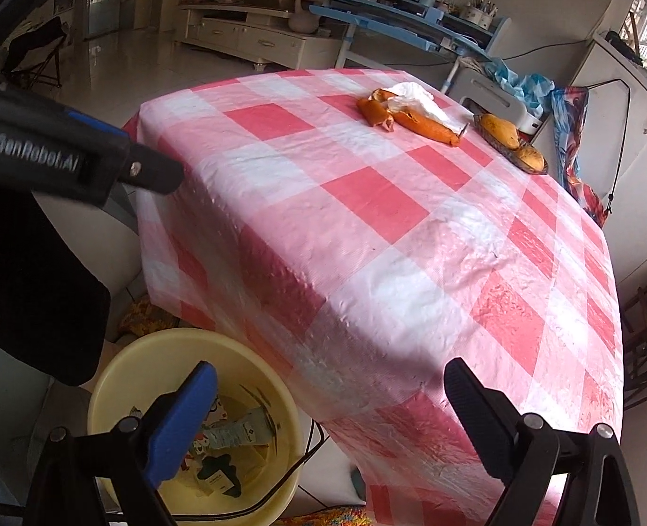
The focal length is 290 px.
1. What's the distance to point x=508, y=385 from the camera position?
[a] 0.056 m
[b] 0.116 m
b
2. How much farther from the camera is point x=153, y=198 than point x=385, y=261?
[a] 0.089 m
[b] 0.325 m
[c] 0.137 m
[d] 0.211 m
a
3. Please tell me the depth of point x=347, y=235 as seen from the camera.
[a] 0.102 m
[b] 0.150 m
b
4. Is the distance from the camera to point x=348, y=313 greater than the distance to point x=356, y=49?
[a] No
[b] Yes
a
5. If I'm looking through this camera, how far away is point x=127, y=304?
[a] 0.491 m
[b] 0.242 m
a
